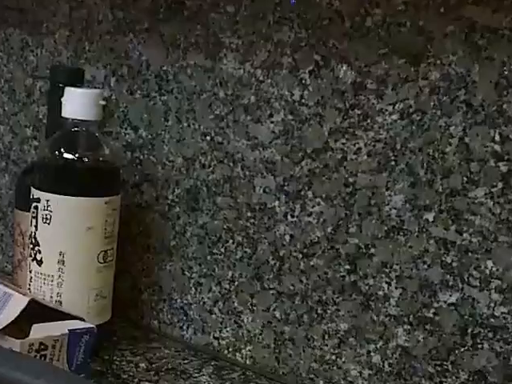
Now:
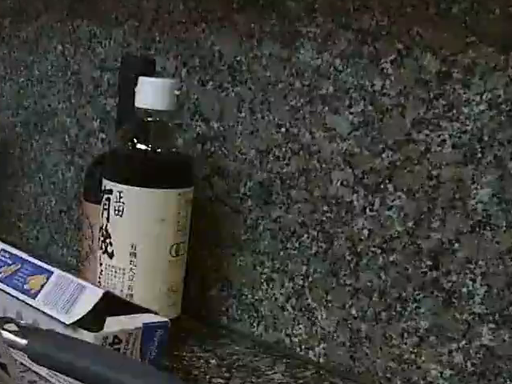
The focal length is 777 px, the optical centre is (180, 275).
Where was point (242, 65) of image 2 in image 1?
[168, 74]
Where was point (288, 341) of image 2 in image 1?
[216, 343]
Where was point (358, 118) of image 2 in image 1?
[279, 127]
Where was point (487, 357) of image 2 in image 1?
[403, 357]
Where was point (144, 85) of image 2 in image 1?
[71, 95]
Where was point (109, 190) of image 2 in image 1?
[37, 199]
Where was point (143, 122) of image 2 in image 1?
[70, 132]
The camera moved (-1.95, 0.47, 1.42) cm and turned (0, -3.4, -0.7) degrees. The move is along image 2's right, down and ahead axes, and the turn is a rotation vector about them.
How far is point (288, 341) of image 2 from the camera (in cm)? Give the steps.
Match in image 1: (216, 343)
Lens distortion: small
Without the rotation = (216, 343) rotated by (0, 3.4, 0.7) degrees = (262, 344)
Disparity in x = 262 - 288 = -26 px
Pixels from centre = 262 - 180 = 82 px
Depth = (focal length × move right - pixels from centre × move ahead) / disparity = (777 × (-1.95) - 82 × 1.42) / (-26) = (-1515.15 - 116.44) / (-26) = -1631.59 / (-26) = 62.8 cm
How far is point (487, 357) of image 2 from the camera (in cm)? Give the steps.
Match in image 1: (403, 357)
Lens distortion: too large to triangulate
Estimated depth ≈ 50.7 cm
